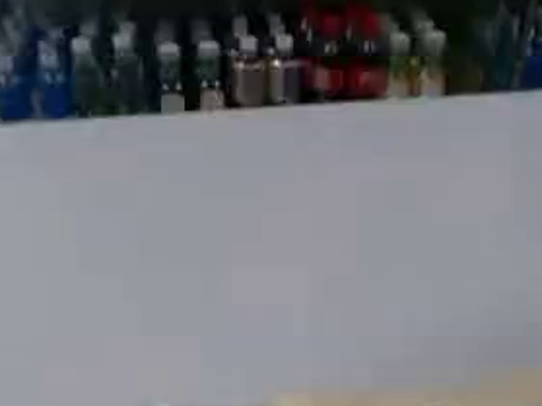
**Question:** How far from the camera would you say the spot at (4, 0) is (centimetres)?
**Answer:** Roughly 129.3 cm.

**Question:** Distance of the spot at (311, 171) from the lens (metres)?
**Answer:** About 0.380 m from the camera.

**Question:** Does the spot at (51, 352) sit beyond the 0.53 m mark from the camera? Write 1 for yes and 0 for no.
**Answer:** 0

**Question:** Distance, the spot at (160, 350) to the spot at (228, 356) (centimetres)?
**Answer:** Around 2.8 cm, point to point.

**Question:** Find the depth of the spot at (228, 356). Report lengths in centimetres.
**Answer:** That's 25.5 cm.

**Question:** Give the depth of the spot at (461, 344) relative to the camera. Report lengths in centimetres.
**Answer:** Estimated at 26.2 cm.

